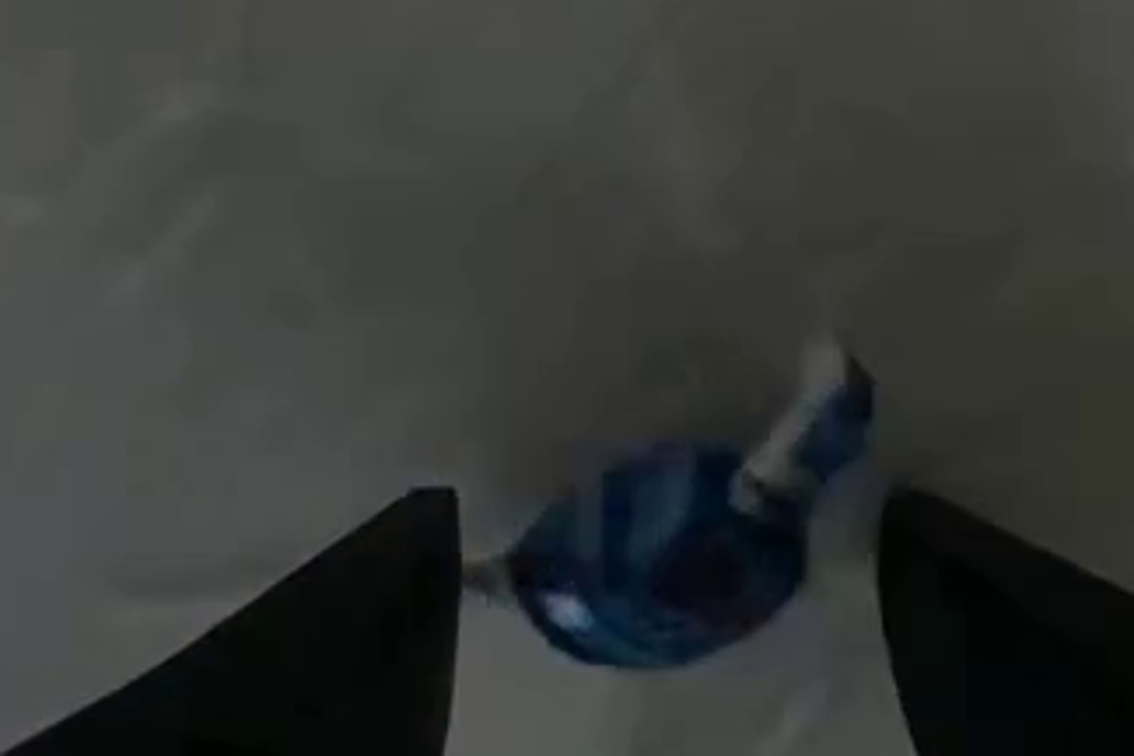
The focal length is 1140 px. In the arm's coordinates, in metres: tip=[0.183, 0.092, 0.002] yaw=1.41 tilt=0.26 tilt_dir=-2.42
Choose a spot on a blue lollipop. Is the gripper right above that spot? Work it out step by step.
Blue lollipop: pixel (659, 554)
Going straight down, the gripper lands at: (687, 551)
Error right in the picture ~ -0.002 m
Error up in the picture ~ 0.001 m
Picture right, in the arm's axes = (cos(yaw), sin(yaw)) = (cos(1.41), sin(1.41)) = (0.160, 0.987)
Picture up, in the arm's axes = (-sin(yaw), cos(yaw)) = (-0.987, 0.160)
Move = error right * picture right + error up * picture up = -0.002 * (0.160, 0.987) + 0.001 * (-0.987, 0.160) = (-0.001, -0.002) m
New position = tip + move = (0.183, 0.092) + (-0.001, -0.002) = (0.182, 0.090) m
Distance to move = sqrt((-0.001)**2 + (-0.002)**2) = 0.002 m
Lined up (within 0.02 m)? 0.002 < 0.02, so yes
